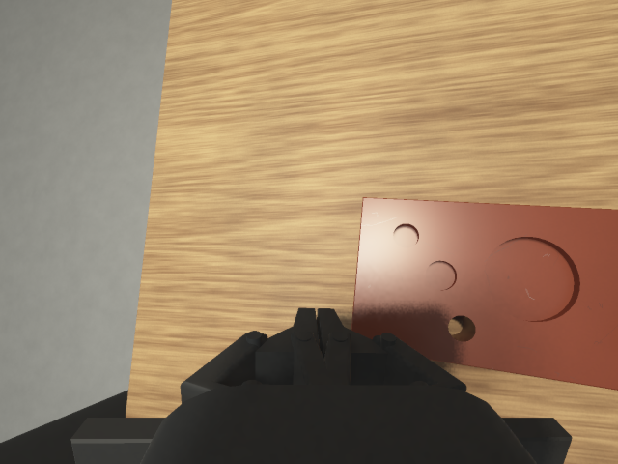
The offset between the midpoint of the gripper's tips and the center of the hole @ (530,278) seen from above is 9.2 centimeters.
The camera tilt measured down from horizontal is 74°.
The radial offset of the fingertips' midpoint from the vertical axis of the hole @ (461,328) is 6.0 centimeters.
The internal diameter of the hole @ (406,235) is 1.2 centimeters.
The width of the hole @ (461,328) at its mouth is 1.1 centimeters.
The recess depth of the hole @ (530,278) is 0.4 centimeters.
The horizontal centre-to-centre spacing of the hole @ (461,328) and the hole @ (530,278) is 3.7 centimeters.
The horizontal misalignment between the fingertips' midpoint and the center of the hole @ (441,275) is 5.6 centimeters.
